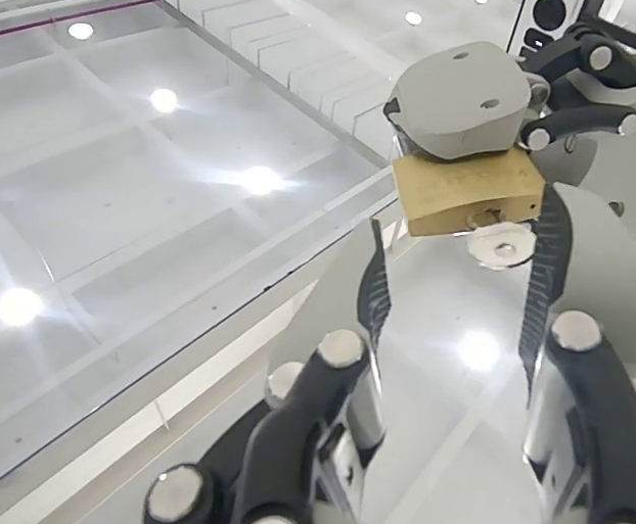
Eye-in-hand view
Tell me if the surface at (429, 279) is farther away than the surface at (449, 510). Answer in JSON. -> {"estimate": true}
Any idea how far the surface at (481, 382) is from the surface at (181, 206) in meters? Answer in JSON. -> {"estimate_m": 3.03}
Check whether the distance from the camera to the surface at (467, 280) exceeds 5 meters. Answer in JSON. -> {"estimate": false}
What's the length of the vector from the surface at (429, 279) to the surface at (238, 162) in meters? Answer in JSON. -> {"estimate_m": 2.16}
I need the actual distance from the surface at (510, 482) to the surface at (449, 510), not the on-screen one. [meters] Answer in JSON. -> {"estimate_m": 0.50}
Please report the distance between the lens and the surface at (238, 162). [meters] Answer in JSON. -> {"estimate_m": 4.92}
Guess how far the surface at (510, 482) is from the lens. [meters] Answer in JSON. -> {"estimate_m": 3.54}
